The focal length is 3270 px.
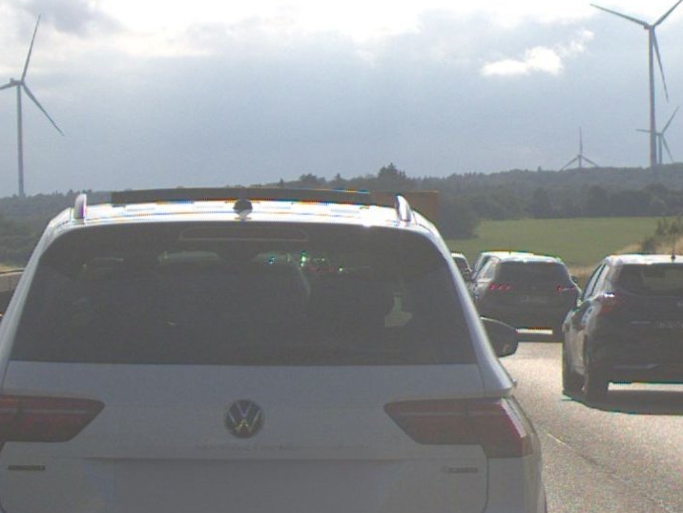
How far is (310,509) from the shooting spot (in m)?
8.89

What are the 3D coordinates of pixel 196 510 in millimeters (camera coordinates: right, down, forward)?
(-393, 684, 8869)

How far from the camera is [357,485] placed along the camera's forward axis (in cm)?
892

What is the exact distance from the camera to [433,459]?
891 centimetres

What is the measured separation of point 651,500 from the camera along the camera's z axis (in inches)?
765

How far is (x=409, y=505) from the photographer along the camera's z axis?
8919mm

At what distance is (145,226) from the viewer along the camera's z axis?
9.41 m

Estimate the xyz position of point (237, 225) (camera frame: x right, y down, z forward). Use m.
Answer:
(-0.30, -0.09, 9.34)

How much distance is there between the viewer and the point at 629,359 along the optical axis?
103 feet

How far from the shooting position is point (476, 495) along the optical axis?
8940mm

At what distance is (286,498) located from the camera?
29.2ft
